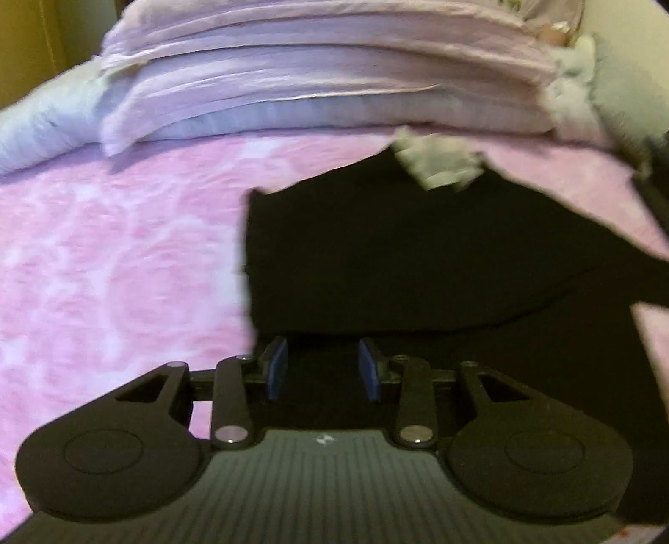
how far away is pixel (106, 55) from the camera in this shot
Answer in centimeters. 29.8 centimeters
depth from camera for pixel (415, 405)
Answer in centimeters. 7.6 centimeters
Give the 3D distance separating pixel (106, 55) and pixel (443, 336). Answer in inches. 22.5 inches
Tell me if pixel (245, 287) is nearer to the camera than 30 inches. yes
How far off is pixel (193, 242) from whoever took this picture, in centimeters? 29.7 centimeters
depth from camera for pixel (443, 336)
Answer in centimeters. 24.0 centimeters
